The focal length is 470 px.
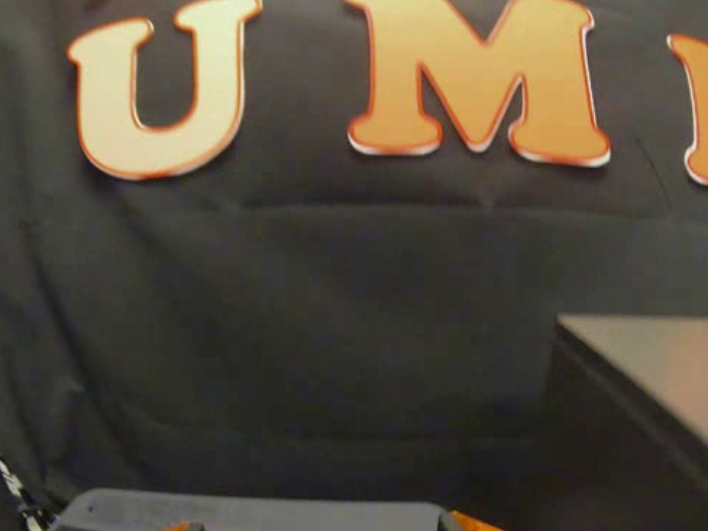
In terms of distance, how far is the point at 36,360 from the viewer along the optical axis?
63.9cm

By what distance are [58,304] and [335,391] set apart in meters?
0.470

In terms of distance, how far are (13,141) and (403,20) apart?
64.6 cm

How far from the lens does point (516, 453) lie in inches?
24.43

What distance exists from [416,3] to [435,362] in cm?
57.8

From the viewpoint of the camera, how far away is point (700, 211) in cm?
56.1

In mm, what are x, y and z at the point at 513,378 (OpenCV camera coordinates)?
(225, 174, 608)

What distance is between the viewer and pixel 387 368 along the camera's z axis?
617mm

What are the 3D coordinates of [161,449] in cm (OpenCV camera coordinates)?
(-31.4, 33.7, 65.8)

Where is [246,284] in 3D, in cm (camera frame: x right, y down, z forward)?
(-14.3, 2.7, 61.4)

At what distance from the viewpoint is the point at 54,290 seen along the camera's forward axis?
636mm

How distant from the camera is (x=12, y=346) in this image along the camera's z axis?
618mm

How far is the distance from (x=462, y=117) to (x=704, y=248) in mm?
433

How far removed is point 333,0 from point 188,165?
34.3cm

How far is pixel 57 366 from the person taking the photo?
649 mm

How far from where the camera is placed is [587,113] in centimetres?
55.3

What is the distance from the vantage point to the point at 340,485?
25.39 inches

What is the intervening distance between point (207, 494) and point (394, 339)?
44.2 centimetres
